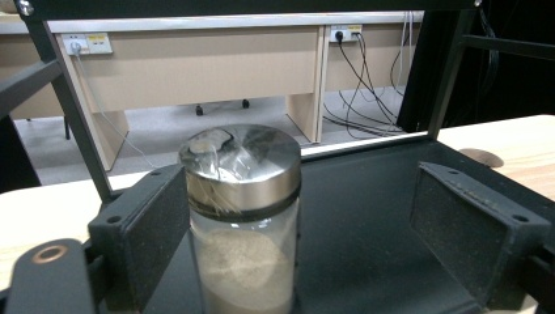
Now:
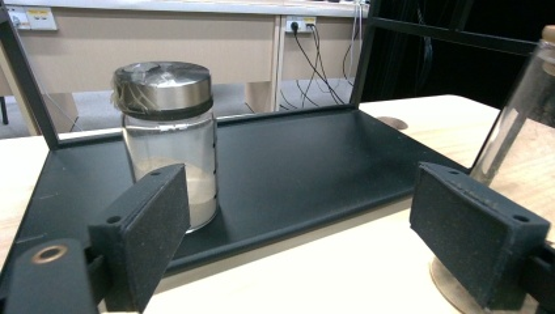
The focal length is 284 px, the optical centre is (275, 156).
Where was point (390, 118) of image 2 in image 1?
[475, 150]
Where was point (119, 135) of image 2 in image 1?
hidden
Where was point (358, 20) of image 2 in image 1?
[408, 25]
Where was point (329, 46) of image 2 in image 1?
[376, 54]
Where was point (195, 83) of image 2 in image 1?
[284, 172]
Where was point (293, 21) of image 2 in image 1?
[338, 30]
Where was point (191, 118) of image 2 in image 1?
[276, 214]
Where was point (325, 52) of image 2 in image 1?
[371, 61]
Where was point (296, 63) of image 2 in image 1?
[340, 73]
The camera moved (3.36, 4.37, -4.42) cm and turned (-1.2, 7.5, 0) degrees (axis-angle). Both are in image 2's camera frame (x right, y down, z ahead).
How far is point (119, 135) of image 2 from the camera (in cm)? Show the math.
Same point in image 1: hidden, so can't triangulate
Depth by eye ≈ 30.7 cm
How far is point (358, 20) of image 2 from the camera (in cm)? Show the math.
Same point in image 1: (408, 25)
Lens distortion: small
Without the rotation = (408, 25) rotated by (1.2, -7.5, 0) degrees = (366, 25)
Disparity in x = 366 - 358 = 8 px, too small to triangulate
Depth by eye ≈ 157.9 cm
